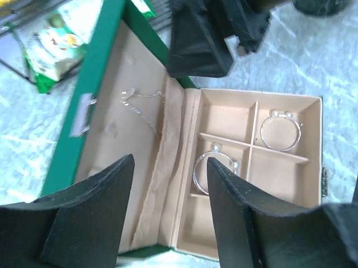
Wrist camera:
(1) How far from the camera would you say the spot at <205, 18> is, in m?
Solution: I'd estimate 0.152m.
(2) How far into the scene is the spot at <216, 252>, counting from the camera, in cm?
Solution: I'd say 29.1cm.
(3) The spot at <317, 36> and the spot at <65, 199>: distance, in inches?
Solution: That's roughly 18.2in.
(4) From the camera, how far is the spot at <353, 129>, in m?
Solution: I'd say 0.328m.
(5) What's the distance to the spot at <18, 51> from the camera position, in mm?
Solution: Somewhere near 449mm.
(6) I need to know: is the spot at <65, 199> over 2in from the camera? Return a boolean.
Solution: true
